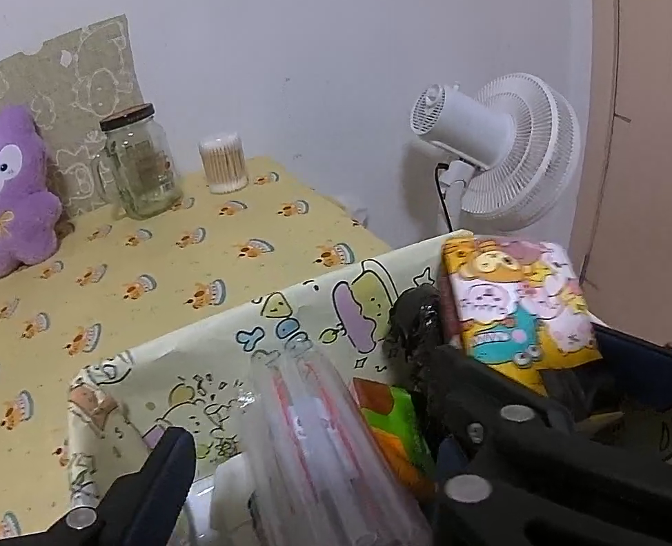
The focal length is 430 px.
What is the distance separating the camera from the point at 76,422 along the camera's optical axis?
4.71 inches

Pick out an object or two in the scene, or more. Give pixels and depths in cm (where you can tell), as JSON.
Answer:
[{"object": "glass jar", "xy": [140, 162]}, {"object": "cotton swab cup", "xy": [224, 163], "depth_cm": 52.2}, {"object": "cartoon-print fabric bin", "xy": [199, 351], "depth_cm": 15.7}, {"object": "purple plush bunny", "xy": [9, 193], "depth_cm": 40.9}, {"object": "yellow patterned cloth", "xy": [33, 338], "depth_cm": 32.2}]

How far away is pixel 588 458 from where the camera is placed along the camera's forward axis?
58 millimetres

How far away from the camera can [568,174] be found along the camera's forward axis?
0.570 meters

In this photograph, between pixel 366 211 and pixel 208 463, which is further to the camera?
pixel 366 211

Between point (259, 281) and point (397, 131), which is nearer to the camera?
point (259, 281)

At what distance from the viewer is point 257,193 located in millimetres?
522

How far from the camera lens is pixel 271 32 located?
1.892ft

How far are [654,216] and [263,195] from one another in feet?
3.120

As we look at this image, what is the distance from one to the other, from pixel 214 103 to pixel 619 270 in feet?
3.558

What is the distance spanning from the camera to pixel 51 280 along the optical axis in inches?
16.01

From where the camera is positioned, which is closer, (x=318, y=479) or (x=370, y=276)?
(x=318, y=479)

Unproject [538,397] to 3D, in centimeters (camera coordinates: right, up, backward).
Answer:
(4.6, -2.6, -8.4)

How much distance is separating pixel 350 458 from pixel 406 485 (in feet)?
0.097

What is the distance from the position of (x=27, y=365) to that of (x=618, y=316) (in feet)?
4.378

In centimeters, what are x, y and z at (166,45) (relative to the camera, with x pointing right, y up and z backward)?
(-23.5, 33.6, -51.5)

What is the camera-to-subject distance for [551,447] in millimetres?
62

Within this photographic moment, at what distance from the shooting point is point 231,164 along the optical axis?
1.729 feet
